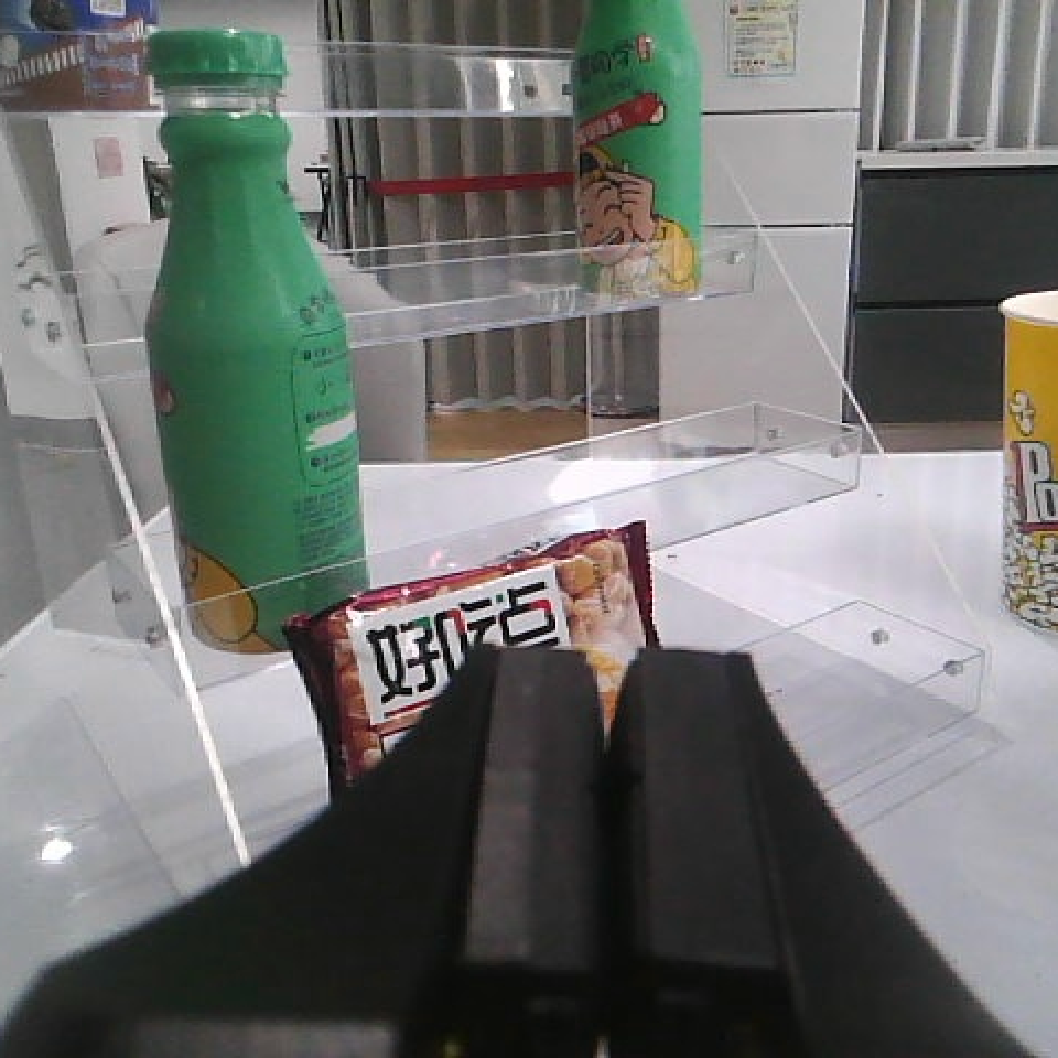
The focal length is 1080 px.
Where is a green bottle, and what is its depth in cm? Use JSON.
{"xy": [247, 353], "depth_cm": 35.1}
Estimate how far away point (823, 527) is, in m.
0.776
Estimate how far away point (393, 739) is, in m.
0.353
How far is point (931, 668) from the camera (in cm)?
56.8
